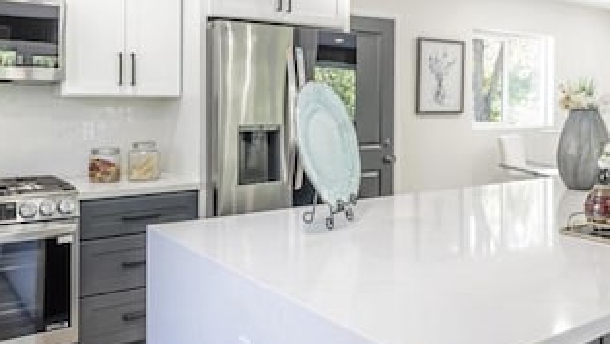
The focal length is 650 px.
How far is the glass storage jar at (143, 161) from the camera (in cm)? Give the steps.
Edges: (143, 140), (143, 181)
Physical span: about 22.3 cm
Span in pixels = 181 - 140 = 41 px
Depth = focal length * physical span / span in pixels = 650 * 22.3 / 41 = 353.5 cm
